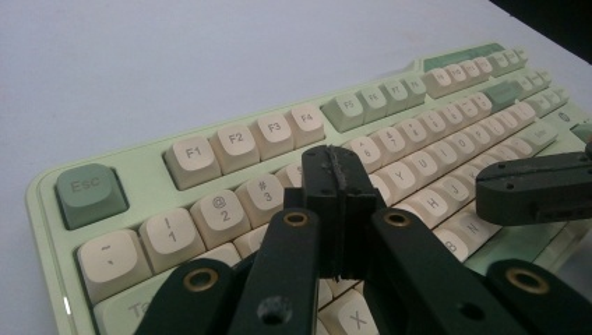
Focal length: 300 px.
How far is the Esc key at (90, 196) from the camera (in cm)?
10.2
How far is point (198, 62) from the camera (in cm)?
21.6
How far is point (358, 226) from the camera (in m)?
0.078
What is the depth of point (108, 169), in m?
0.109
